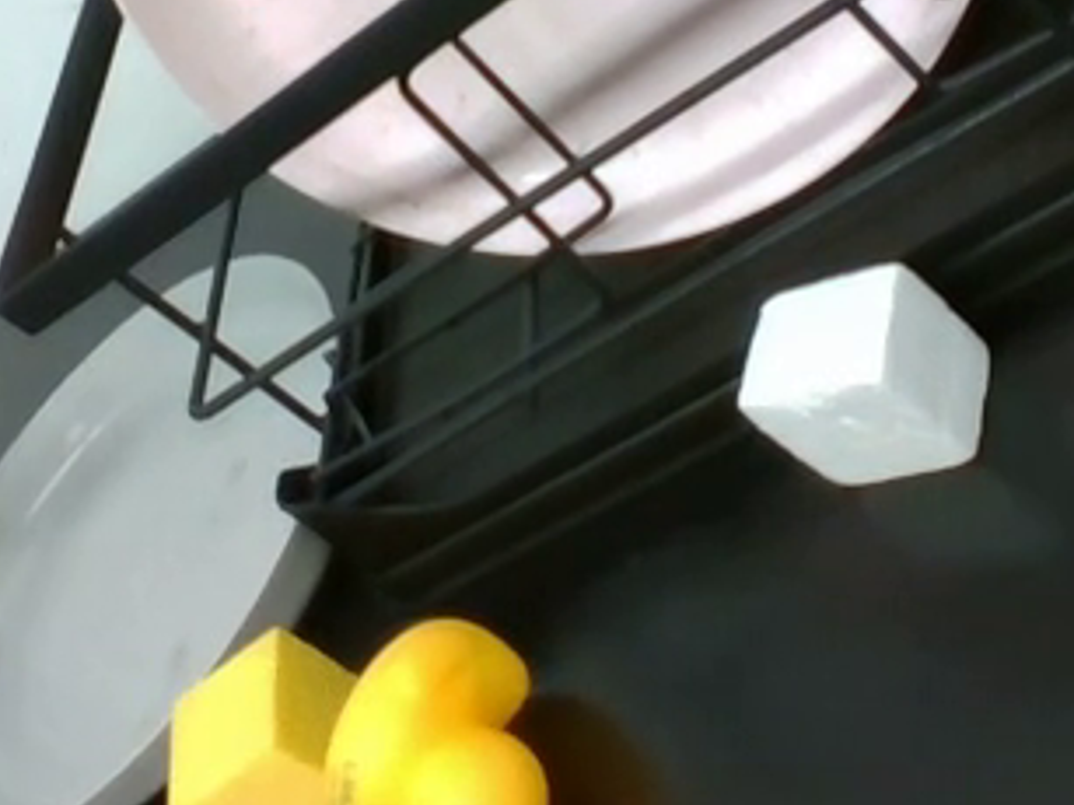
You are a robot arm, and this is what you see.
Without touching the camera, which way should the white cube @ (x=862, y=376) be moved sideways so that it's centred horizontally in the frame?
Left
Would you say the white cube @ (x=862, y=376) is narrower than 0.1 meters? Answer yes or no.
Yes
